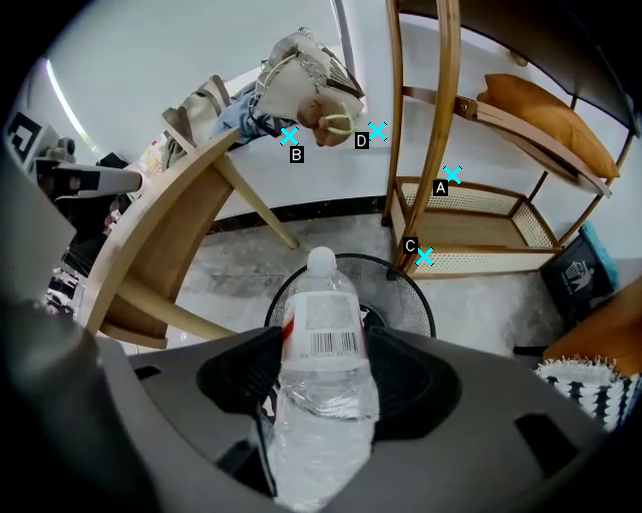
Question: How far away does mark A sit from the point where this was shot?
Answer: 39.8 cm

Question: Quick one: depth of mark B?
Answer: 36.9 cm

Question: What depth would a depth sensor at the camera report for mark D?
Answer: 33.7 cm

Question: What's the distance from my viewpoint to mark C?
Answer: 31.6 cm

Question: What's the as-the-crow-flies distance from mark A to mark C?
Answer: 36.7 cm

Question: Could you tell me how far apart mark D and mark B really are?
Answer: 25.1 cm

